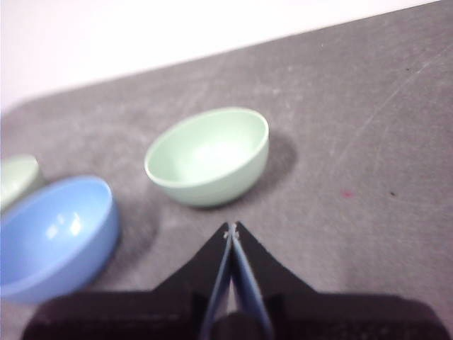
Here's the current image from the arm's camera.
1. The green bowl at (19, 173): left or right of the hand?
Left.
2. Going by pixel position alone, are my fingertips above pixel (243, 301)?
Yes.
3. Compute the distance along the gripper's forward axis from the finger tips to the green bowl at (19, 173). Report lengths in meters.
0.30 meters.
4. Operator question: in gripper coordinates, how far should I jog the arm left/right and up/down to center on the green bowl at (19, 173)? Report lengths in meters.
0.30 meters left, 0.10 meters down.
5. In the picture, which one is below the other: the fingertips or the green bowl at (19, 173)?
The fingertips.
